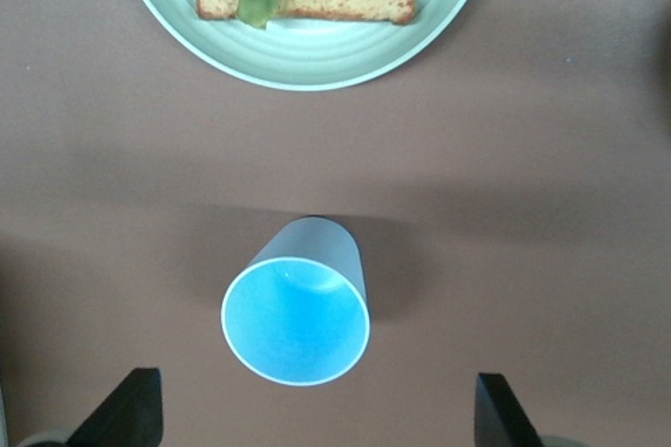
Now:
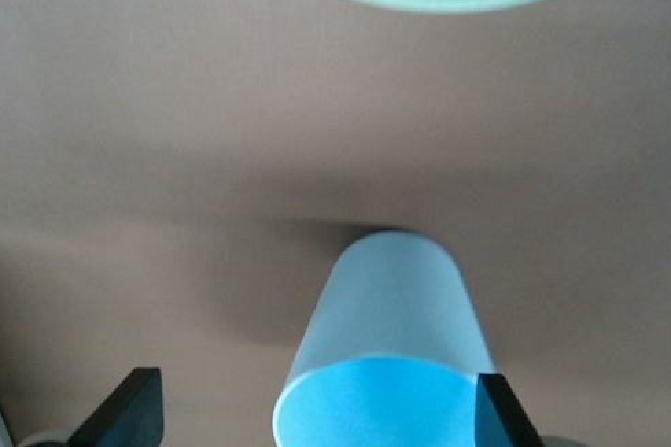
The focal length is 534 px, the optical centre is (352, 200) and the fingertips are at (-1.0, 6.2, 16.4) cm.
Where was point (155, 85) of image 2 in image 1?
[140, 132]
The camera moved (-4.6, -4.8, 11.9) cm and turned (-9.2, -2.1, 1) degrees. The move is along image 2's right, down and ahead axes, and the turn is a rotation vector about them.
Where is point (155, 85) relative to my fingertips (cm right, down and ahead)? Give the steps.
Match in image 1: (140, 132)
Lens distortion: small
Corrected for the turn = (140, 132) rotated by (9.2, 2.1, -1) degrees = (154, 48)
Shift in y = 48 - 85 = -37 px
Pixels from centre = 48 - 200 = -152 px
Depth = (focal length * move down - pixels from centre * move ahead) / shift = (534 * (-4.8) - (-152) * 11.9) / (-37) = (-2563.2 - (-1808.8)) / (-37) = -754.4 / (-37) = 20.4 cm
Right of the camera = (x - centre x) * depth / focal length = (155 - 352) * 20.4 / 534 = -7.5 cm
Down from the camera = (y - centre y) * depth / focal length = (85 - 200) * 20.4 / 534 = -4.4 cm
From the fingertips = (right, down, depth) - fingertips = (-7.5, -4.4, 20.4) - (-1.0, 6.2, 16.4) = (-6.5, -10.6, 4.0) cm
Between the fingers? no
